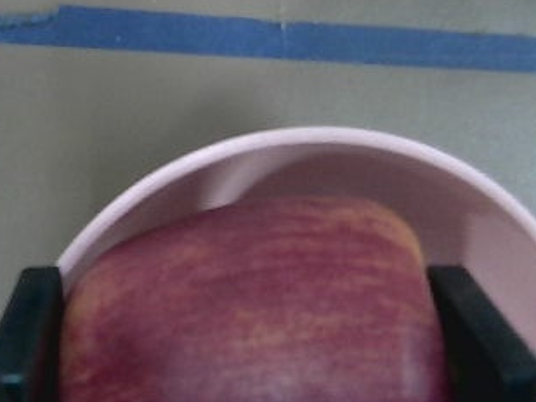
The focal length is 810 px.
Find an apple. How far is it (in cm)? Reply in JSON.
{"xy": [252, 368], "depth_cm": 12.1}
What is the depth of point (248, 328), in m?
0.124
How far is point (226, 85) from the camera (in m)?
0.200
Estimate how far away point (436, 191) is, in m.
0.205
